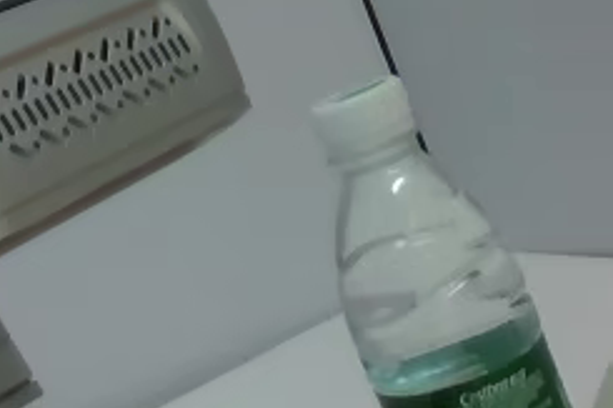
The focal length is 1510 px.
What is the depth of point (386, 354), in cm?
49.8
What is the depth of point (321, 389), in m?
0.82
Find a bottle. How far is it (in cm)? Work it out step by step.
Position in the image: (444, 321)
Edges: (368, 378), (536, 315)
Size in the image = √((536 - 368)² + (378 - 315)²) = 179 px
Physical size ≈ 5.9 cm
Depth = focal length · physical size / size in the image = 1510 · 5.9 / 179 = 49.8 cm
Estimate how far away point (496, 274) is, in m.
0.49
